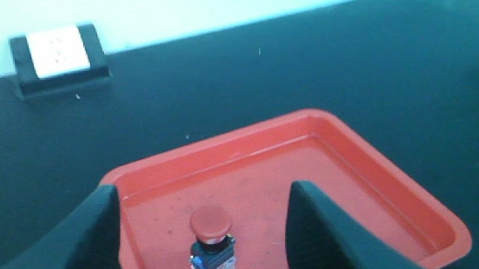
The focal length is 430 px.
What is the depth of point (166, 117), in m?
0.66
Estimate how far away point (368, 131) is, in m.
0.61
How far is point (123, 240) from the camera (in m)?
0.43
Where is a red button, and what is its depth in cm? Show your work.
Position in the image: (210, 220)
Opposite edges: (190, 225), (230, 225)
Size in pixels = 230 - 190 = 40 px
Real size ≈ 3.7 cm
Depth = focal length * real size / size in pixels = 430 * 3.7 / 40 = 39.8 cm
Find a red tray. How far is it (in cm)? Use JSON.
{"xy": [242, 170], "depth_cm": 55.0}
